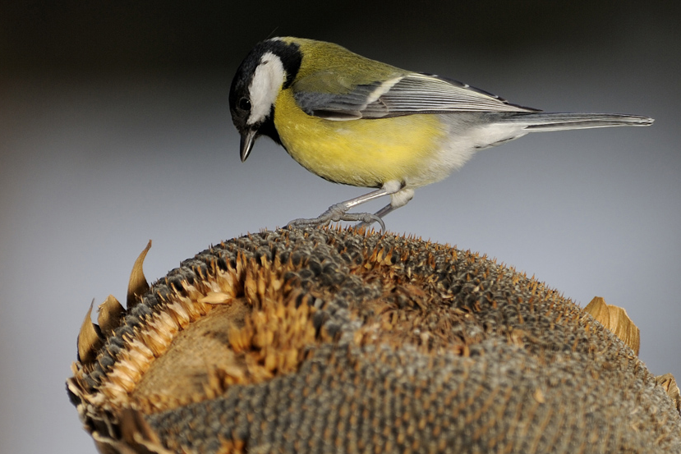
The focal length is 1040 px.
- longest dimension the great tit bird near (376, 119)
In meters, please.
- It comes to about 0.126 m.
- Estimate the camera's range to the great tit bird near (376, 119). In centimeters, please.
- Roughly 30.8 cm from the viewpoint.
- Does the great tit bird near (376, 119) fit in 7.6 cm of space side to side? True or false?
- True
